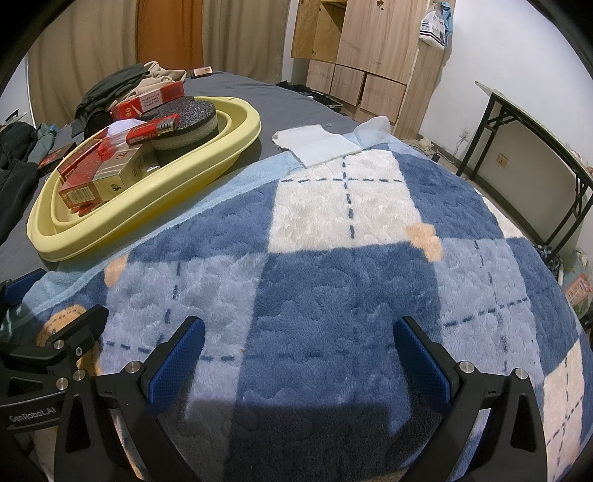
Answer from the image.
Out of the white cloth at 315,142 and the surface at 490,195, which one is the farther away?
surface at 490,195
